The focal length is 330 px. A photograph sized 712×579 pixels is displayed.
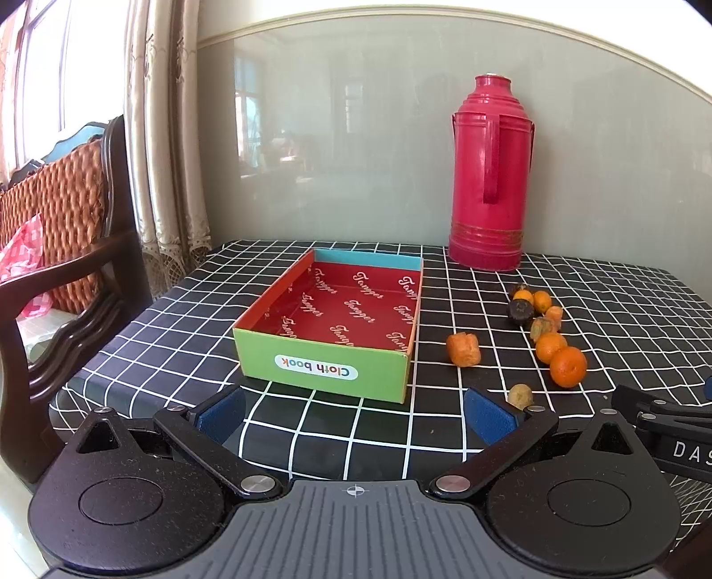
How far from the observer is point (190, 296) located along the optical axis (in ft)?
1.571

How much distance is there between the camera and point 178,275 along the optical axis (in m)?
0.677

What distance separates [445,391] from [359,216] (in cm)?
49.4

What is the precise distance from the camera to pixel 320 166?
2.188 ft

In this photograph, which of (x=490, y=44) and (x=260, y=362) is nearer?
(x=260, y=362)

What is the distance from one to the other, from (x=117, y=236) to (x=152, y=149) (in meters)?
0.235

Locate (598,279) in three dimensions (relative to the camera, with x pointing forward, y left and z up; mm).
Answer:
(520, -474, 54)

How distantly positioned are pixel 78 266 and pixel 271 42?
64.0cm

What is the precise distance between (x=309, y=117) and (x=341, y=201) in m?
0.201

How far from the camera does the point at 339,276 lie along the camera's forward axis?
492 mm

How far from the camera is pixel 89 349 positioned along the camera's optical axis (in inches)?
22.37

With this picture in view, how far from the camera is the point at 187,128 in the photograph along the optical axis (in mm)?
580

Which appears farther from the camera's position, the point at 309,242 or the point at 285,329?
the point at 309,242

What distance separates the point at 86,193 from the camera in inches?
24.19

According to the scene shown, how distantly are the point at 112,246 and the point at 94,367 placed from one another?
0.444 m

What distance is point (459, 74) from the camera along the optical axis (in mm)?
526

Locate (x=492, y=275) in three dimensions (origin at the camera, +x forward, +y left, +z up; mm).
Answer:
(539, -236, 56)

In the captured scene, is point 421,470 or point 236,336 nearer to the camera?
point 421,470

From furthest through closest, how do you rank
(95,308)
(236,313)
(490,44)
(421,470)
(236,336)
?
(95,308), (490,44), (236,313), (236,336), (421,470)

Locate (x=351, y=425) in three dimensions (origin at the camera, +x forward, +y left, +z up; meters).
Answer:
(0.263, 0.004, -0.097)

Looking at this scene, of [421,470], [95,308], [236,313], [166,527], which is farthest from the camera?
[95,308]

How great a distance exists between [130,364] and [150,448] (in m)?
0.318

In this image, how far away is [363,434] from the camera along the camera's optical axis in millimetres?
254
